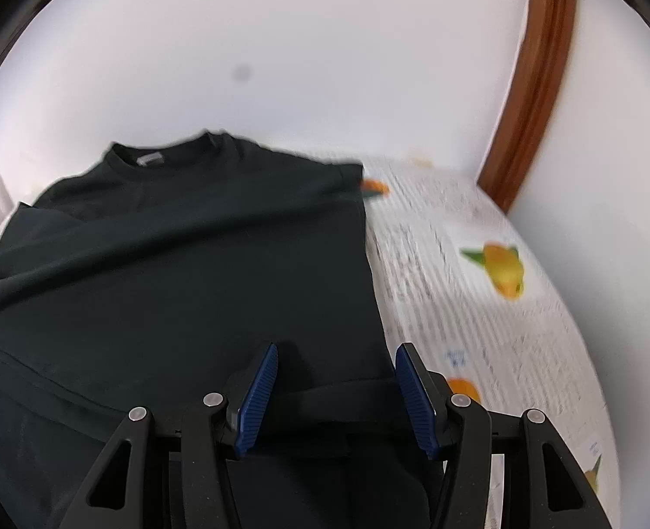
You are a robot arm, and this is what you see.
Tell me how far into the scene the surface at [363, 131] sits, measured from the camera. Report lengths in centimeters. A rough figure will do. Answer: 35 centimeters
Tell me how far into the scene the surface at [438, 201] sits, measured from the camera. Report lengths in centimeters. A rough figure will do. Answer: 29 centimeters
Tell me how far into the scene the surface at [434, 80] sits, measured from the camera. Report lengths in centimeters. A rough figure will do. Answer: 29 centimeters
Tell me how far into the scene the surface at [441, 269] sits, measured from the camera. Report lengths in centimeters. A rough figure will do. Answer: 21 centimeters
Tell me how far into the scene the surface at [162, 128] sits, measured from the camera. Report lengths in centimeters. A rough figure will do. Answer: 30 centimeters
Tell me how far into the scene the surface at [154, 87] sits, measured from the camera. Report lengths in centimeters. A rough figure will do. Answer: 25 centimeters
